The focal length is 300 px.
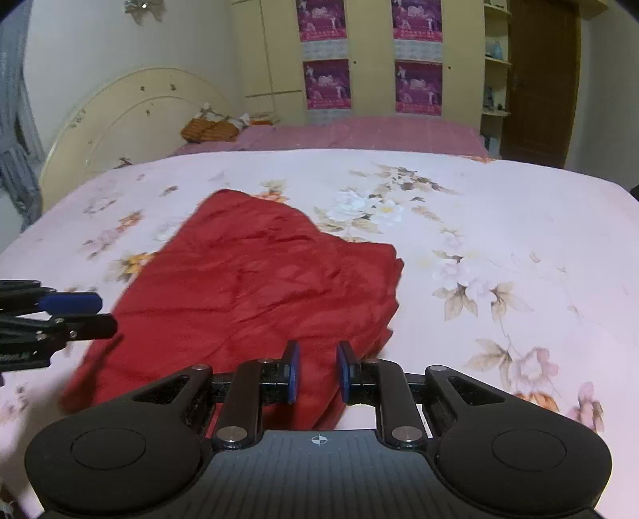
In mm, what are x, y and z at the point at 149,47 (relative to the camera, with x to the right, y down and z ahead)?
(-1038, -1375, 1165)

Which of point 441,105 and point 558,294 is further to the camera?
point 441,105

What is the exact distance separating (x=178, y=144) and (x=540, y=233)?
1955 millimetres

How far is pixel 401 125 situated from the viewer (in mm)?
1626

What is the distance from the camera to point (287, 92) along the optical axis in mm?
2197

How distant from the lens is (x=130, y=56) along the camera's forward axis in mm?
1077

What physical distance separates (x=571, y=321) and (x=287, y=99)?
2.60 meters

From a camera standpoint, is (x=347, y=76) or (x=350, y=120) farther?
(x=347, y=76)

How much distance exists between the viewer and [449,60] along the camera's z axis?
168.3 cm

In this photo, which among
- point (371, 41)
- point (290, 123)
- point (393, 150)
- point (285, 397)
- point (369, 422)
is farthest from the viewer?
point (290, 123)

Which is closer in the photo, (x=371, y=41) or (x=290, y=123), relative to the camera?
(x=371, y=41)

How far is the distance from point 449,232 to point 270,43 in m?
2.48

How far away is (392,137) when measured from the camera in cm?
145.4

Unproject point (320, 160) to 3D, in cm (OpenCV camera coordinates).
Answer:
(-0.2, -24.2, 59.7)

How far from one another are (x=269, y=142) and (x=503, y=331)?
1755 millimetres

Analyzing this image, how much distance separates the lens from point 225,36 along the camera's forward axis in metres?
1.77

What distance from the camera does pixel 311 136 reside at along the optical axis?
1626 millimetres

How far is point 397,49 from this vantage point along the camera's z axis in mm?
1741

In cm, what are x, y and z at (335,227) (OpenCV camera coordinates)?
(1.9, -6.6, 40.8)

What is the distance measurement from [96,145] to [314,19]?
1.84m

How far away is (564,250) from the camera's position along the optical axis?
0.33 meters

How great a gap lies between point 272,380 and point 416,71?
2.49 meters

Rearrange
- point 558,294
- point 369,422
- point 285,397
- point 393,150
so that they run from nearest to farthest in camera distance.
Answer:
1. point 285,397
2. point 369,422
3. point 558,294
4. point 393,150
